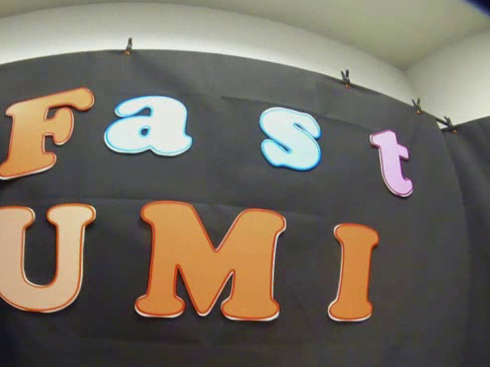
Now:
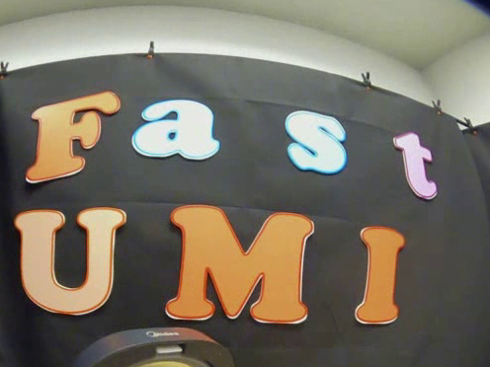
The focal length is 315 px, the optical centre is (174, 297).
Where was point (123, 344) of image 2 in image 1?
moved
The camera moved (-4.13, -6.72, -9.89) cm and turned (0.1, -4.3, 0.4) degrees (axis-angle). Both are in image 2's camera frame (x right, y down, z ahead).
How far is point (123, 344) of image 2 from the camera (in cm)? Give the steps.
Same point in image 1: it moved, so can't triangulate
Depth by eye ≈ 31.5 cm
